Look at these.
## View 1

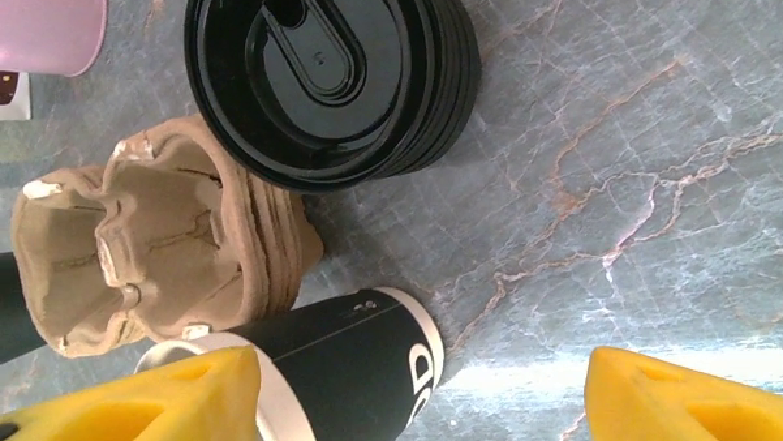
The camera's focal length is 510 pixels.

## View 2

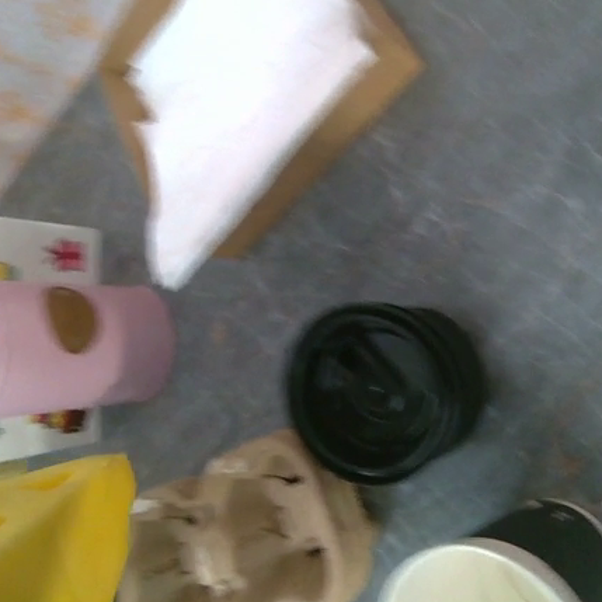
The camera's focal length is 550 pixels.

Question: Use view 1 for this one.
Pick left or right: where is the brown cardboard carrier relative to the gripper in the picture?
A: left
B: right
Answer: A

